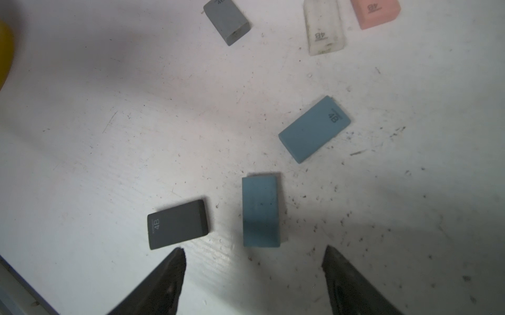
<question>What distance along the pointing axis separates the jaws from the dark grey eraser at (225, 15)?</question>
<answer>roughly 0.131 meters</answer>
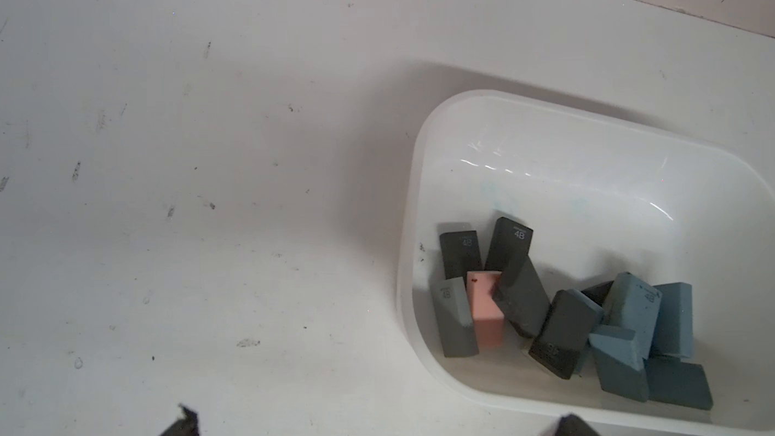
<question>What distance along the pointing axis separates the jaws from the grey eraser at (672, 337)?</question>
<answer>roughly 0.117 meters</answer>
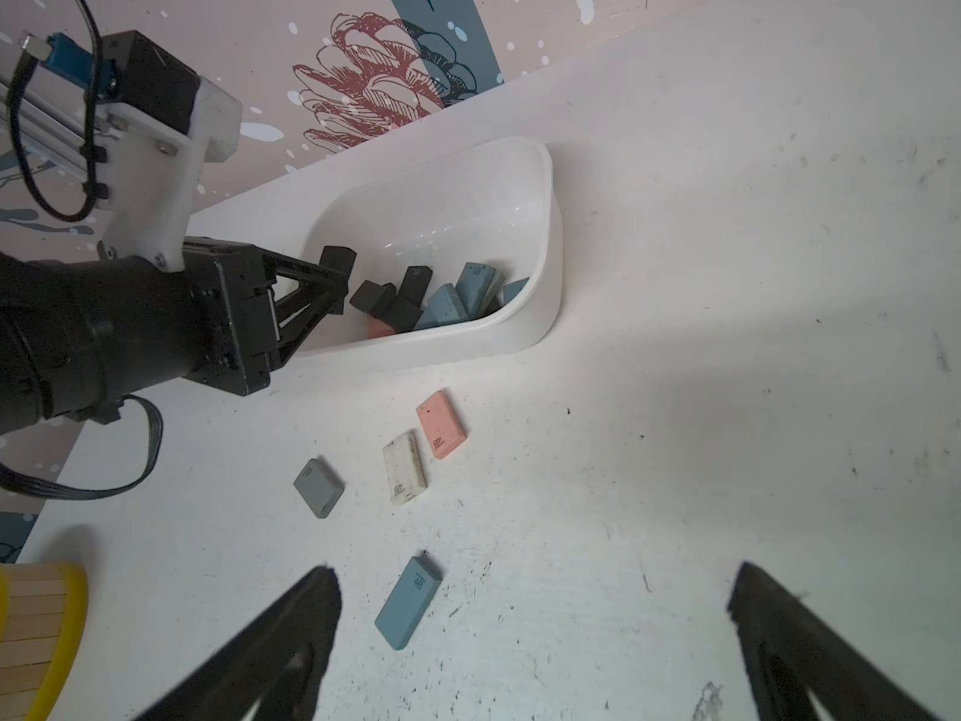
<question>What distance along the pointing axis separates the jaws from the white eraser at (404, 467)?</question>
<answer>roughly 0.174 meters</answer>
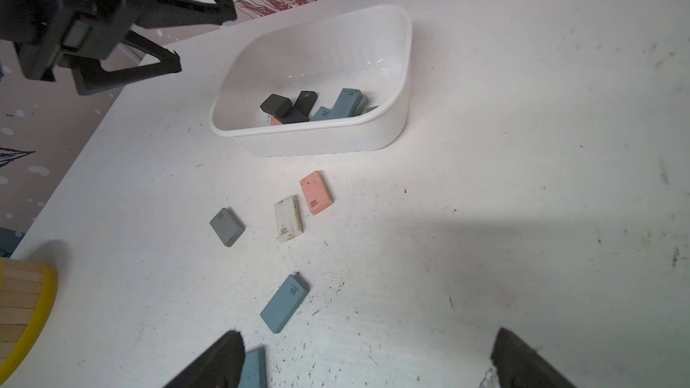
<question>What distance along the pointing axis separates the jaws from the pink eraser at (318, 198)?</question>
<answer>roughly 0.189 meters</answer>
